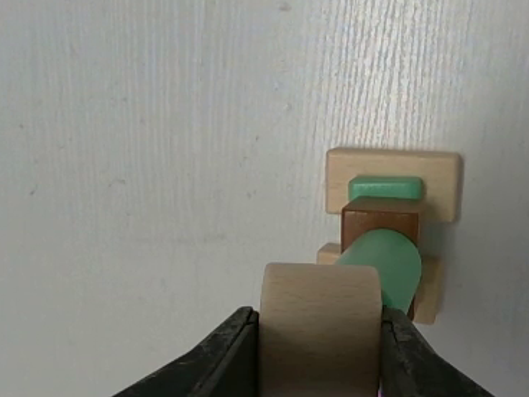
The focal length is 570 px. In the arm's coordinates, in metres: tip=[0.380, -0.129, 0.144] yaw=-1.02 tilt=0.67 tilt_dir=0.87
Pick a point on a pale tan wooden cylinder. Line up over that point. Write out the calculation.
Pale tan wooden cylinder: pixel (316, 366)
Going straight down, the gripper lands at: (321, 322)
Gap right in the image ≈ 0.004 m
Gap up in the image ≈ -0.003 m
Image right, in the arm's axes = (cos(yaw), sin(yaw)) = (cos(-1.02), sin(-1.02)) = (0.523, -0.852)
Image up, in the arm's axes = (-sin(yaw), cos(yaw)) = (0.852, 0.523)
Move = gap right × image right + gap up × image up = 0.004 × (0.523, -0.852) + (-0.003) × (0.852, 0.523) = (0.000, -0.005) m
Goal = tip + move = (0.380, -0.129) + (0.000, -0.005) = (0.380, -0.134) m
Length of the move = √(0.000² + (-0.005)²) = 0.005 m
Lined up to begin with (within 0.02 m)? 0.005 < 0.02, so yes
